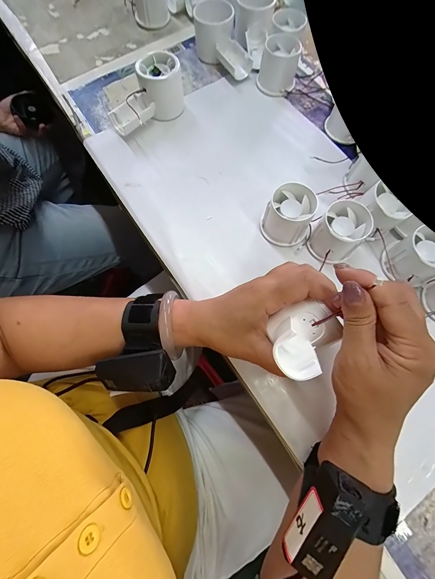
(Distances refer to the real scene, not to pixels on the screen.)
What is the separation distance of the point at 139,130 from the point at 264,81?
0.674 feet

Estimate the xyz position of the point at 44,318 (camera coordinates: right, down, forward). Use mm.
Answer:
(-170, 29, 257)

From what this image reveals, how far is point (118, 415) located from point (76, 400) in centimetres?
6.0

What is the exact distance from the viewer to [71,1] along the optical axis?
0.476 meters

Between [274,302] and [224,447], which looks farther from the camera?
[224,447]

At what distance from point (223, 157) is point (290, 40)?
0.650ft

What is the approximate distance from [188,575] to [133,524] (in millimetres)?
250

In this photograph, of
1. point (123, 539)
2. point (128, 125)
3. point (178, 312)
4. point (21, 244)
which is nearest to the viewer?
point (123, 539)

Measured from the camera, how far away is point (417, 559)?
227 mm

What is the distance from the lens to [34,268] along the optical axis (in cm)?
51.9

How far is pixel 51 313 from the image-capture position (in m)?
0.262

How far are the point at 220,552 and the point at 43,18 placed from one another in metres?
0.885

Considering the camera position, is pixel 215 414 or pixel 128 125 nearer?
pixel 128 125

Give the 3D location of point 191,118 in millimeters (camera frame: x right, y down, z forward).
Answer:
(-38, -252, 385)

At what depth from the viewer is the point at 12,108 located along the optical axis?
0.593 metres

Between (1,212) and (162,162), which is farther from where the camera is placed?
(1,212)

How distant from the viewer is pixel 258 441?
1.238ft

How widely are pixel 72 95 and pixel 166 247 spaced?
0.309 m

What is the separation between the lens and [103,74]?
41.5 cm

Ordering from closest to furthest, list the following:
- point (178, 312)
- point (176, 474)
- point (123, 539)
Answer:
point (123, 539) < point (178, 312) < point (176, 474)

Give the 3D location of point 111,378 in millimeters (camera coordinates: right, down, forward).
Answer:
(-97, 82, 241)

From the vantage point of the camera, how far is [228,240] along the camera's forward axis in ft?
1.072

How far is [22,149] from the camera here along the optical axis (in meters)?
0.640
